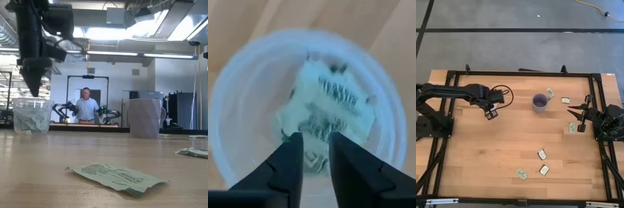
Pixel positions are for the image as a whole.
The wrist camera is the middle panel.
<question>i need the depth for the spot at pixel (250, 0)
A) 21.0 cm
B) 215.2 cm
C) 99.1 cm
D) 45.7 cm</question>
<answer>A)</answer>
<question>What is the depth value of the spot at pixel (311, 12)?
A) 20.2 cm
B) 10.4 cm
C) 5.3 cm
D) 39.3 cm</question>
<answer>A)</answer>
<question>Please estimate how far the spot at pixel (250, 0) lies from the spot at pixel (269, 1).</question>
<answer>2.0 cm</answer>
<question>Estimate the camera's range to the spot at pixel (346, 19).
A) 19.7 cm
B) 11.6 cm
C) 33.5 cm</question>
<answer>A)</answer>
